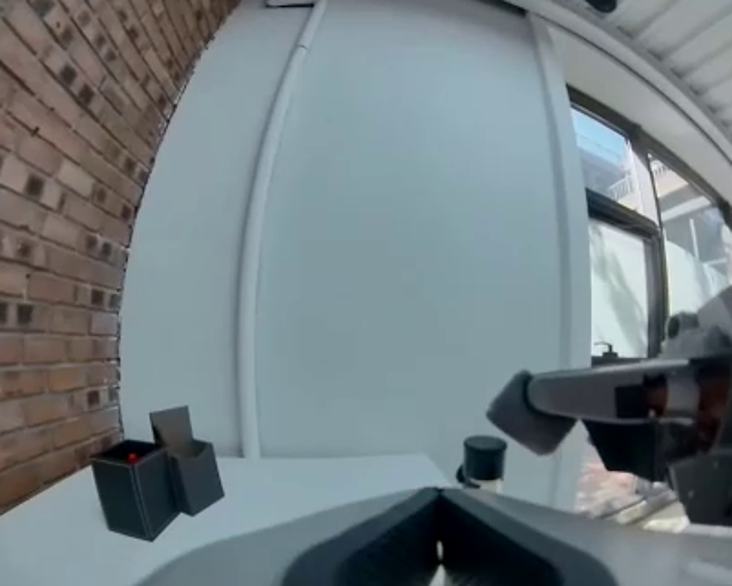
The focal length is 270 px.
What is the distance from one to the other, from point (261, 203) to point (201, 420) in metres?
0.554

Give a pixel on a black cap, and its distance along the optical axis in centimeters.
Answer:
(484, 462), 15.2 centimeters

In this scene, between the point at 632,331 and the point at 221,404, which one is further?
the point at 632,331

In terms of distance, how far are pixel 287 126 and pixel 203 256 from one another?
42.2 centimetres

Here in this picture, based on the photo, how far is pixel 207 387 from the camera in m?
0.626

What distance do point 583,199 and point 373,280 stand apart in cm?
74.6

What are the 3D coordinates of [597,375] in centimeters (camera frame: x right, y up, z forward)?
(13.0, -4.2, 11.6)

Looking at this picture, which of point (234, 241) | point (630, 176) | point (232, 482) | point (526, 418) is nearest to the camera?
point (526, 418)

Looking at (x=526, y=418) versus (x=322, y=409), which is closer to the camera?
(x=526, y=418)

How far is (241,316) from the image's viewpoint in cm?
64.6

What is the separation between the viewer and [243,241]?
27.18 inches

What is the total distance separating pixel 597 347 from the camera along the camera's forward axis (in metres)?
0.941

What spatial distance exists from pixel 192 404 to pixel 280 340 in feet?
0.918

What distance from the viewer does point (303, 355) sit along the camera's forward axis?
0.651 metres

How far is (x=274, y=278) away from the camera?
686mm

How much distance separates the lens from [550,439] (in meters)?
0.138

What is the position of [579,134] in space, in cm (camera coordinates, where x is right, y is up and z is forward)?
(107.6, 93.4, 116.0)

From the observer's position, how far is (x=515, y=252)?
720mm
